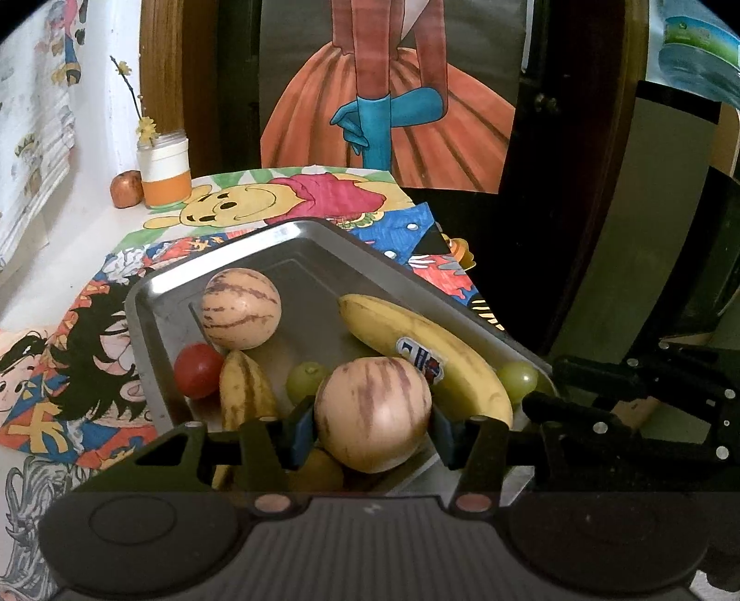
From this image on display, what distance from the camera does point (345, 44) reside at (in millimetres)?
543

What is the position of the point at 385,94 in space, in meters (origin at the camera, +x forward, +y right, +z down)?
(0.628, 0.028, -0.488)

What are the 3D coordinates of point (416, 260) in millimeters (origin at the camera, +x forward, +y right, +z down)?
(305, 40, -54)

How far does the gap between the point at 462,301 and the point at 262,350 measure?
15.6cm

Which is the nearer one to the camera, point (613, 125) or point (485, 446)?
point (485, 446)

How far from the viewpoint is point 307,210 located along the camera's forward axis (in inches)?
15.51

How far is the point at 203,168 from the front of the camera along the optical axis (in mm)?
558

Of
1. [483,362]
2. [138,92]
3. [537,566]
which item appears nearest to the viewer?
[537,566]

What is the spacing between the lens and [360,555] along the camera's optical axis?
4.6cm

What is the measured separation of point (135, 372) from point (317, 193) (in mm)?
339

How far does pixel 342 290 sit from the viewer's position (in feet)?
0.860

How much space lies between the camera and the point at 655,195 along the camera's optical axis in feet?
1.560

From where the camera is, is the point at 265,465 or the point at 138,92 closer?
the point at 265,465

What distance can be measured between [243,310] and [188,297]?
0.338 ft

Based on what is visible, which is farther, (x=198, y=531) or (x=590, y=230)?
(x=590, y=230)

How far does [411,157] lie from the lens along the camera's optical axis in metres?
0.727

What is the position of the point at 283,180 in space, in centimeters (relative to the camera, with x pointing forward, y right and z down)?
(48.2, -13.6, -21.4)

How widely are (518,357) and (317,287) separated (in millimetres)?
156

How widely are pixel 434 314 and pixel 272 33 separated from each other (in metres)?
0.691

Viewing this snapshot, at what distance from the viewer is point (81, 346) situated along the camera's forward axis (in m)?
0.196

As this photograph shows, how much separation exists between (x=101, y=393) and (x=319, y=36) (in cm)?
73.2

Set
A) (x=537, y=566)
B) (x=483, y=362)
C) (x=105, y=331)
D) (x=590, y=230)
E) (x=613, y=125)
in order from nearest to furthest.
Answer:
(x=537, y=566) < (x=483, y=362) < (x=105, y=331) < (x=613, y=125) < (x=590, y=230)

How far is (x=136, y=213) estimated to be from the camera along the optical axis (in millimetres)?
404
